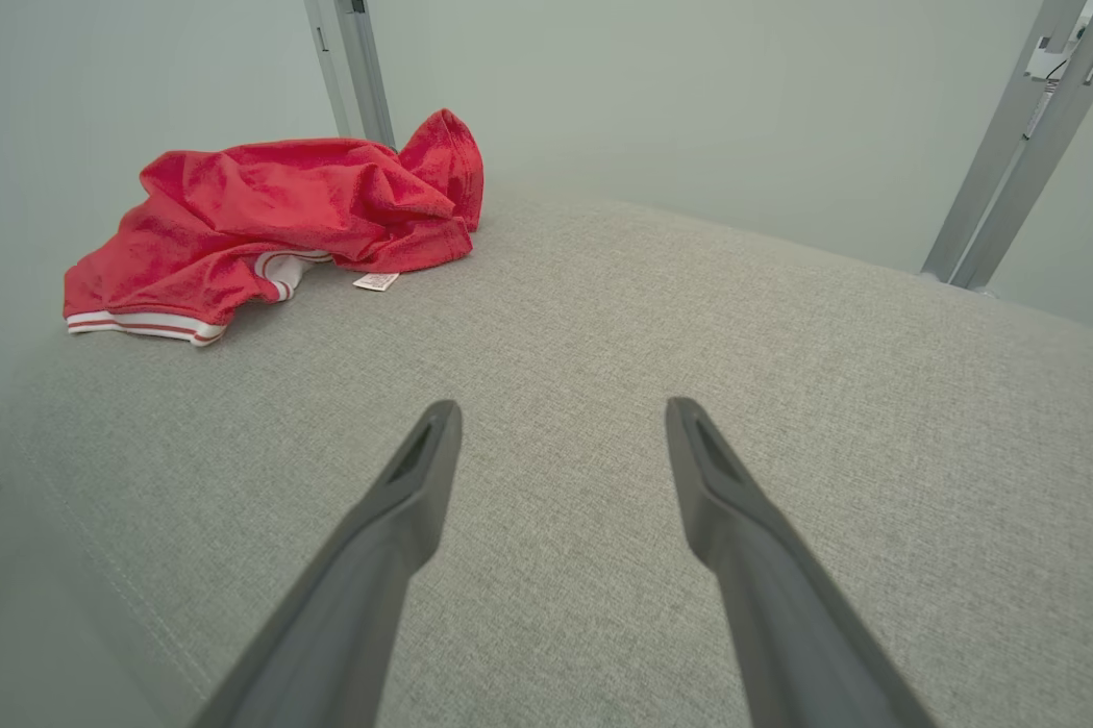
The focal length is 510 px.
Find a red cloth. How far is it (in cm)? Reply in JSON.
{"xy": [254, 210], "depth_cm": 35.8}
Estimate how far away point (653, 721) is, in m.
0.179
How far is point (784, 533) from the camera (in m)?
0.074
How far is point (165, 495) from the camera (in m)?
0.272
